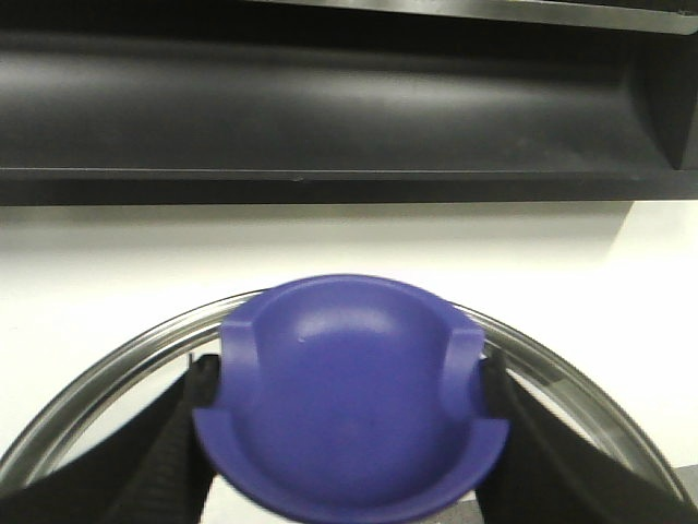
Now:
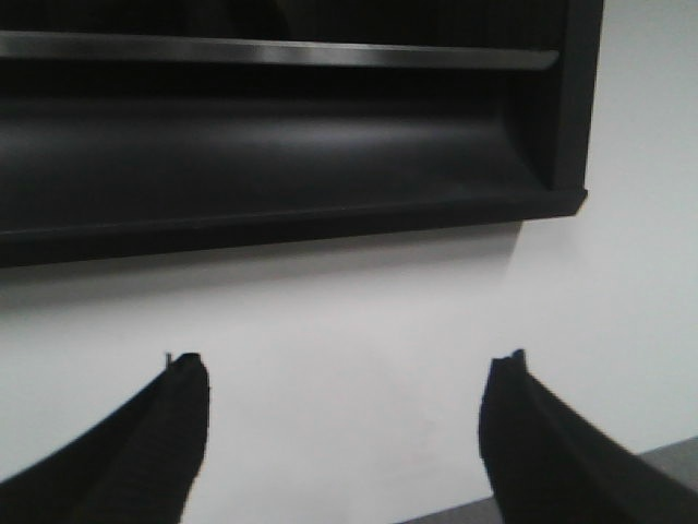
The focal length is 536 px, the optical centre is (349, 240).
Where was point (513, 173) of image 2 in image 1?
[635, 147]
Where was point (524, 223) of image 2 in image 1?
[634, 204]
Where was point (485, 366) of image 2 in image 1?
[575, 353]
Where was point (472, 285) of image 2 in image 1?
[570, 267]
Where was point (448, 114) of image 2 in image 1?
[568, 77]
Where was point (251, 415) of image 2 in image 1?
hidden
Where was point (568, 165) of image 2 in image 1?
out of view
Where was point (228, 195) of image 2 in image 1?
[330, 152]
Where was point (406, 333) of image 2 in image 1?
[494, 311]
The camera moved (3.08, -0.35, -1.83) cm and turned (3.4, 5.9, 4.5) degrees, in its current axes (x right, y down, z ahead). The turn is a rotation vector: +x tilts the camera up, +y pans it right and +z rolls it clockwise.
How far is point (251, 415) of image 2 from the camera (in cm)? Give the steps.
Match in image 1: hidden, so can't triangulate
Depth ≈ 45.9 cm
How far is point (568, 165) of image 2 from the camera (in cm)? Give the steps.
Match in image 1: out of view, so can't triangulate
Depth ≈ 44.9 cm
